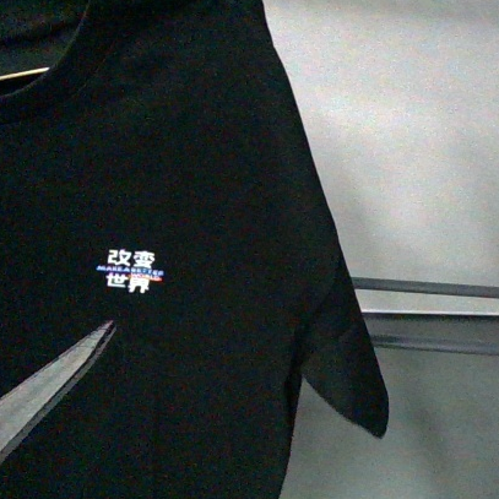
depth reading for the black shirt seen at [134, 186]: 302 mm
the black shirt seen at [134, 186] sideways correction: left 95 mm
